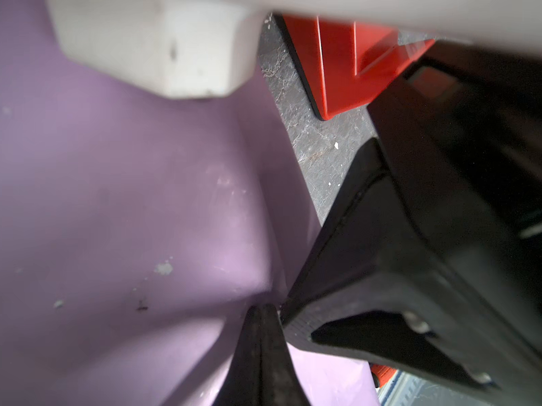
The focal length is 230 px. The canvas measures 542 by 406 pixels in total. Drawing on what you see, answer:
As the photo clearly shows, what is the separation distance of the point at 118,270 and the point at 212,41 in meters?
0.058

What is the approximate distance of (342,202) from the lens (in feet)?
0.237

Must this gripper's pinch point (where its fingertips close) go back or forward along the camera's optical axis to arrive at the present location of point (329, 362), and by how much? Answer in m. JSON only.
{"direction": "forward", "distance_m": 0.023}

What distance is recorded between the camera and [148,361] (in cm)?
7.0

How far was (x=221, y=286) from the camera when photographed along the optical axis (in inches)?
3.12

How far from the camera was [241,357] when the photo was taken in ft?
0.223

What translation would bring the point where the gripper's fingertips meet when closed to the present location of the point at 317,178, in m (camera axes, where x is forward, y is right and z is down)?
(0.102, 0.045, -0.067)

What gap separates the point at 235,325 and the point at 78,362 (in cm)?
4.7

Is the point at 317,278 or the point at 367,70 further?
the point at 367,70

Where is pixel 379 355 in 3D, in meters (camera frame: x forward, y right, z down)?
(0.076, 0.034, 0.045)

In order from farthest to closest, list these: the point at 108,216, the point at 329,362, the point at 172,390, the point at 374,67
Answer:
the point at 374,67 → the point at 329,362 → the point at 172,390 → the point at 108,216

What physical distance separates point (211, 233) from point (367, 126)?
0.201 metres

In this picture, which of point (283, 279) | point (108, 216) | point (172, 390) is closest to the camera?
point (108, 216)

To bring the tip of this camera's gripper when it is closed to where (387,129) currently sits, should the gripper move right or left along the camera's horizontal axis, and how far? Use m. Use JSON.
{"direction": "right", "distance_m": 0.037}

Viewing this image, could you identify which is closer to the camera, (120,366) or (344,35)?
(120,366)

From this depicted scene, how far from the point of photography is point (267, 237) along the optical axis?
8.7 centimetres

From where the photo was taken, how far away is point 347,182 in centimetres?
7.4

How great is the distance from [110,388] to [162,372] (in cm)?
1.4

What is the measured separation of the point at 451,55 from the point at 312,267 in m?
0.070

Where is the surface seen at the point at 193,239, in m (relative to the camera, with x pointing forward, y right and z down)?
(0.070, -0.024, 0.011)

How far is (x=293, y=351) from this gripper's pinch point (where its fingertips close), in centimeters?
2.2

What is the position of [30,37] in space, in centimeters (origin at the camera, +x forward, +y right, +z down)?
(4.2, -4.8, -3.1)

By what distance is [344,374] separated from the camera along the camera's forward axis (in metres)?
0.127

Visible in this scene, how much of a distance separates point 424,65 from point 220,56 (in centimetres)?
6.8

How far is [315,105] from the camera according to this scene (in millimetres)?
181

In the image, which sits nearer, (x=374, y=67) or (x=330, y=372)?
(x=330, y=372)

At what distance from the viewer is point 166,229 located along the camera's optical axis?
65 millimetres
